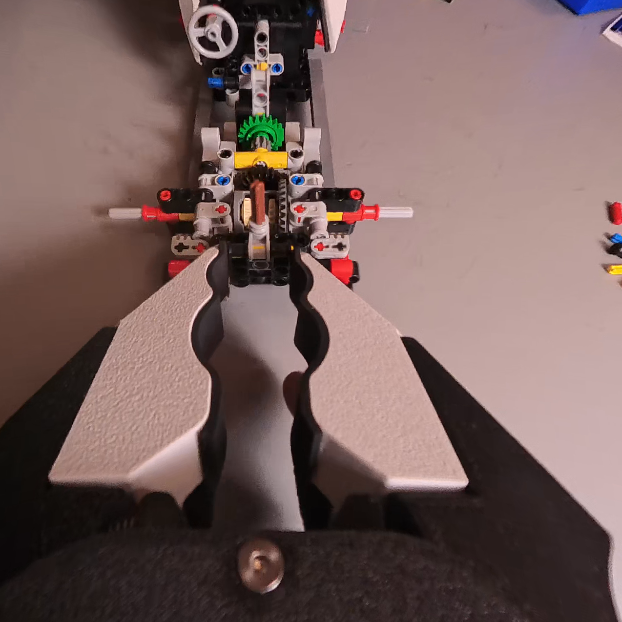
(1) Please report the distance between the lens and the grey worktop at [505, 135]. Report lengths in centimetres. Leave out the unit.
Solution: 26.7
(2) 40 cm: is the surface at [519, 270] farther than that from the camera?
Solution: No
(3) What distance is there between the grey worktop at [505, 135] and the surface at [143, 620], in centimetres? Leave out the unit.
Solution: 30.4
